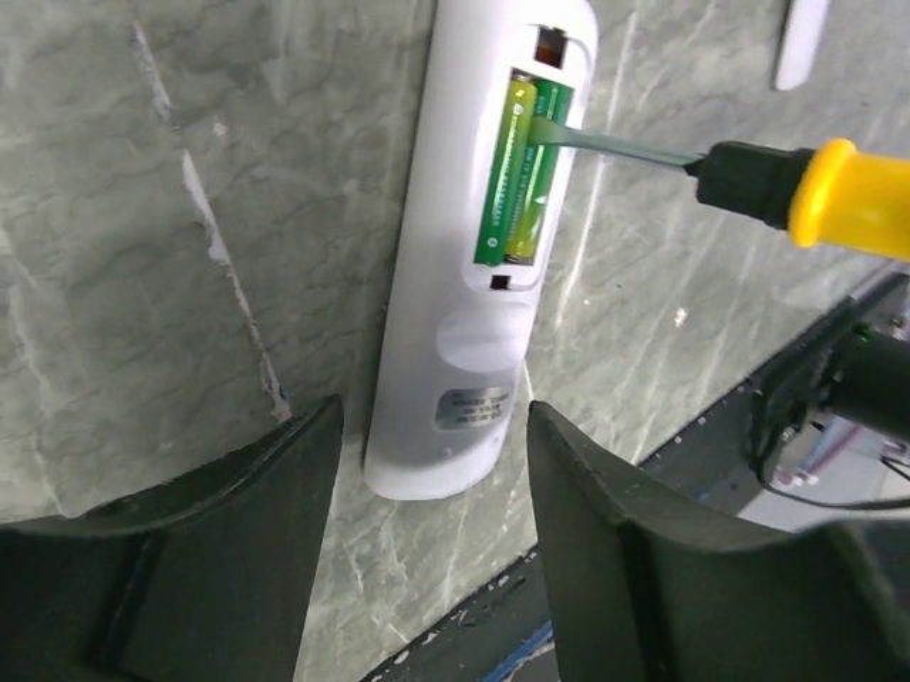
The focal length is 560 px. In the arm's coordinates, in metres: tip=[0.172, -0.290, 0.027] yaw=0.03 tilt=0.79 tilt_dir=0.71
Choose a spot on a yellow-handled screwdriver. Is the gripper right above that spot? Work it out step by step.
Yellow-handled screwdriver: pixel (842, 195)
Where the gripper would land: (425, 406)
Offset right in the image ≈ 0.033 m
Offset up in the image ≈ 0.062 m
Image right, in the arm's axes = (cos(yaw), sin(yaw)) = (cos(0.03), sin(0.03)) = (1.000, 0.030)
Image up, in the arm's axes = (-sin(yaw), cos(yaw)) = (-0.030, 1.000)
Move = offset right × image right + offset up × image up = 0.033 × (1.000, 0.030) + 0.062 × (-0.030, 1.000) = (0.031, 0.063) m
Target = tip + move = (0.172, -0.290) + (0.031, 0.063) = (0.203, -0.227) m
Distance to move = √(0.031² + 0.063²) = 0.070 m
Lined up (within 0.02 m)? 0.070 ≥ 0.02, so no
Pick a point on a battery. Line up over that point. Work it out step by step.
Battery: pixel (501, 205)
Where the gripper would land: (425, 406)
Offset right in the image ≈ 0.020 m
Offset up in the image ≈ 0.052 m
Image right, in the arm's axes = (cos(yaw), sin(yaw)) = (cos(0.03), sin(0.03)) = (1.000, 0.030)
Image up, in the arm's axes = (-sin(yaw), cos(yaw)) = (-0.030, 1.000)
Move = offset right × image right + offset up × image up = 0.020 × (1.000, 0.030) + 0.052 × (-0.030, 1.000) = (0.018, 0.053) m
Target = tip + move = (0.172, -0.290) + (0.018, 0.053) = (0.190, -0.237) m
Distance to move = √(0.018² + 0.053²) = 0.056 m
Already lined up (within 0.02 m)? 0.056 ≥ 0.02, so no
